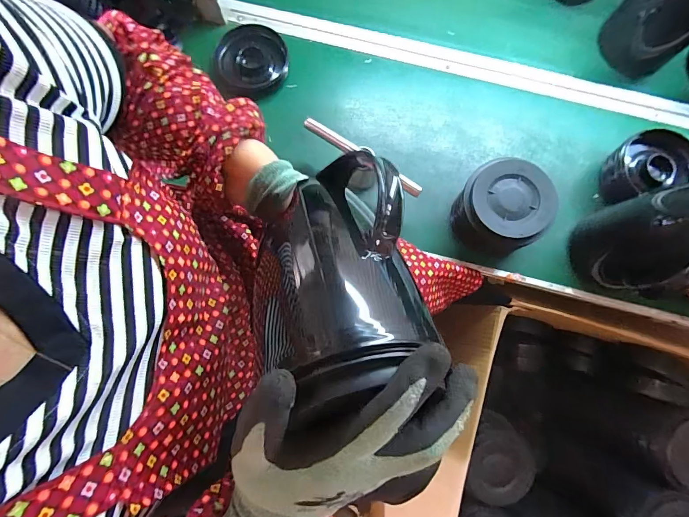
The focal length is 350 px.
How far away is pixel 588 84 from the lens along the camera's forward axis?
61.2 centimetres

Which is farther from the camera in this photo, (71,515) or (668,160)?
(668,160)

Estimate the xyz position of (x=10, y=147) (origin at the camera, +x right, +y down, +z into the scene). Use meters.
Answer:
(-0.188, -0.062, 0.199)

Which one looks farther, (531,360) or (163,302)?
(531,360)

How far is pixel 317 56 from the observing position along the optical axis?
0.62m

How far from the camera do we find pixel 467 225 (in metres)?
0.59

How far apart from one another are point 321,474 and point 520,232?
39.5 cm

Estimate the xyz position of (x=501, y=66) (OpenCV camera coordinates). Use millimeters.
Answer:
(276, -338, 621)

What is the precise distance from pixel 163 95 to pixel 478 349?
0.56m

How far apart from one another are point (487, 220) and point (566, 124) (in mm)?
290

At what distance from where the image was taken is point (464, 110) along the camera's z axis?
2.010ft

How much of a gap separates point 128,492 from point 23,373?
10.0 centimetres

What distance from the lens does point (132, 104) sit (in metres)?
0.33

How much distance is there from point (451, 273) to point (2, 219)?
0.45 meters

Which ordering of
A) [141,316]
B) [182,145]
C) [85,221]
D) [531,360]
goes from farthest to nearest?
[531,360] → [182,145] → [141,316] → [85,221]

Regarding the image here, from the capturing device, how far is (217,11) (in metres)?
0.60

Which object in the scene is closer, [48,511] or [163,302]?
[48,511]

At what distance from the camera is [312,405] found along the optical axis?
0.606 ft

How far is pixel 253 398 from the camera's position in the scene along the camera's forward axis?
17.8 cm

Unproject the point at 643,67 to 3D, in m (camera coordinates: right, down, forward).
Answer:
(0.534, -0.340, 0.629)

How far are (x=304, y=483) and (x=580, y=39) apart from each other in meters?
0.82

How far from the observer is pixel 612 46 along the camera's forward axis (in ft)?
1.97

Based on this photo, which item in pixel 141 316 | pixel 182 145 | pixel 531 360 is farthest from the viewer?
pixel 531 360
